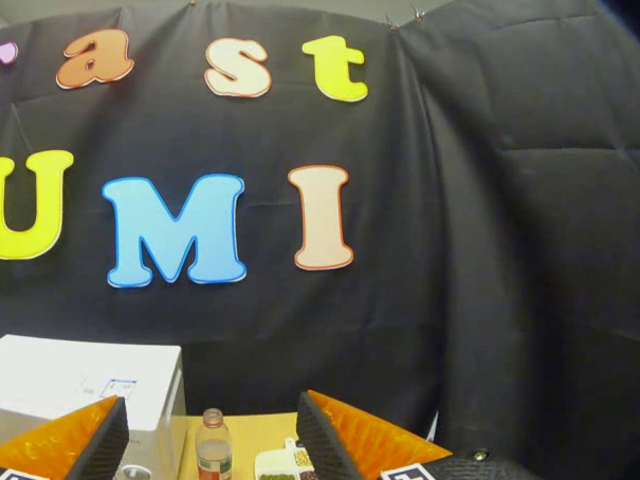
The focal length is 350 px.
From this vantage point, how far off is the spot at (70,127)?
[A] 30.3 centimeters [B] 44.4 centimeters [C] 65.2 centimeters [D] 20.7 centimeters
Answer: C
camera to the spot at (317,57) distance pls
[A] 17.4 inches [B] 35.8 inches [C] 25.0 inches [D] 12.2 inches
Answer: B
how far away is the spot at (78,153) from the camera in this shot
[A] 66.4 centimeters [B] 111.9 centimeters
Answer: A
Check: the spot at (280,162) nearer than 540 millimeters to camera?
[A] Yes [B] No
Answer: B
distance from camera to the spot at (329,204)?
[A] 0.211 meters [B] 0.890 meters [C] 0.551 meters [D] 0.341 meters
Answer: B
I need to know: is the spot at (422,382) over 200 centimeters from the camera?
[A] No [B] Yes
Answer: A
